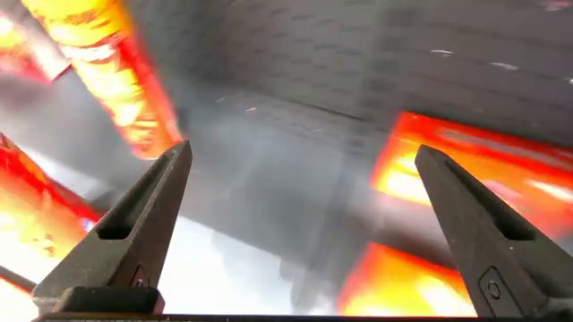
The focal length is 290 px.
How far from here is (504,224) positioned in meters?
0.08

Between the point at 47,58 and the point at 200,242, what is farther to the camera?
the point at 47,58

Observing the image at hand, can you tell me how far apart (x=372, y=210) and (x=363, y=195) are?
23 mm

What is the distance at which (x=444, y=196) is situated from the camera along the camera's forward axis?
10.2cm

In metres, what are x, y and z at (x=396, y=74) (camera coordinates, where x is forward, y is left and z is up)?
(0.334, -0.129, 0.098)

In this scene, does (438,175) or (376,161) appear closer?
(438,175)

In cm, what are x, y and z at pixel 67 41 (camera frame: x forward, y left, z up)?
(25.3, 18.9, 10.4)

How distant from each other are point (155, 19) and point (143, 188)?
384 mm

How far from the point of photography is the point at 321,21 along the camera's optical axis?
318mm

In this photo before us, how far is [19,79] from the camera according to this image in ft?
1.72

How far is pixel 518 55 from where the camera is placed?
10.96 inches

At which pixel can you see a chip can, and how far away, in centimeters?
[116, 72], 28.7 centimeters

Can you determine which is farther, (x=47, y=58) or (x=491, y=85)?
(x=47, y=58)

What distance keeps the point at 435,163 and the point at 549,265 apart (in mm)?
47

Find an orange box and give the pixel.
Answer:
(484,170)

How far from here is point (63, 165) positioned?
0.41 meters

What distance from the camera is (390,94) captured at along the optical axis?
35.5cm

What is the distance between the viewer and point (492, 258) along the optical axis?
7.7cm

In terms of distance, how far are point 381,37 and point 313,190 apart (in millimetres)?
196
